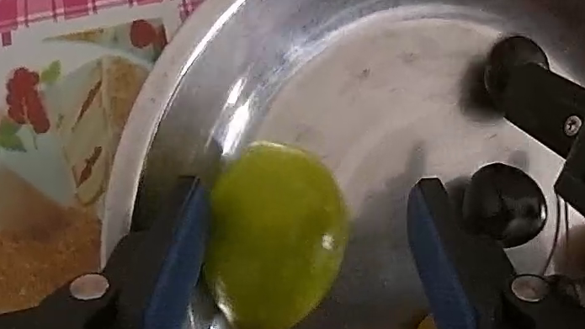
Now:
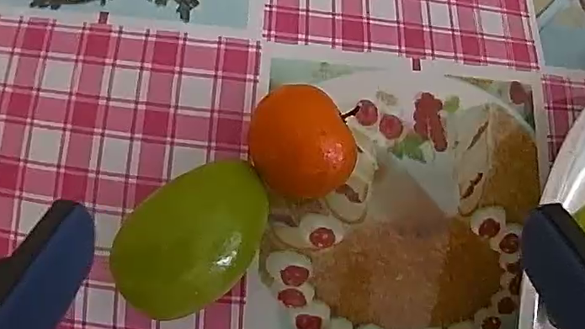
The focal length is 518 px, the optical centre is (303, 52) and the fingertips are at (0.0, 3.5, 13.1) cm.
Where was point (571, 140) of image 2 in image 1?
[160, 75]
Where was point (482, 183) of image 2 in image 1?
[102, 160]
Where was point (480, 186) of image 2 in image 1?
[99, 164]
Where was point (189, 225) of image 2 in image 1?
out of view
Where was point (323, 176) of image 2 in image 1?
out of view
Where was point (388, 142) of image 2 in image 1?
out of view
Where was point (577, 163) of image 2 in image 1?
[212, 102]
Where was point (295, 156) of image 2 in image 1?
out of view
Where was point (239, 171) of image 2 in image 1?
out of view
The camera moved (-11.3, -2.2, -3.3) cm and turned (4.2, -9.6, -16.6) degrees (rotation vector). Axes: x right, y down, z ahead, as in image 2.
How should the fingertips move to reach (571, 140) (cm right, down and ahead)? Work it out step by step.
In image 1: (160, 75)
Lens distortion: too large to triangulate
Depth by eye ≈ 16.5 cm
Right of the camera ≈ 9.5 cm
Down from the camera ≈ 3.1 cm
From the fingertips = (right, down, depth) − fingertips = (9.5, 3.1, 16.5) − (0.0, 3.5, 13.1) = (9.5, -0.4, 3.4) cm
Would closing now pinch that exact spot? no
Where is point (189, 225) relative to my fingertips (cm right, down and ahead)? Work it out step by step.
In image 1: out of view, so can't triangulate
Depth by eye ≈ 13.4 cm
Right of the camera ≈ -3.1 cm
Down from the camera ≈ 4.7 cm
From the fingertips = (right, down, depth) − fingertips = (-3.1, 4.7, 13.4) − (0.0, 3.5, 13.1) = (-3.1, 1.2, 0.3) cm
Would closing now pinch that exact spot? maybe
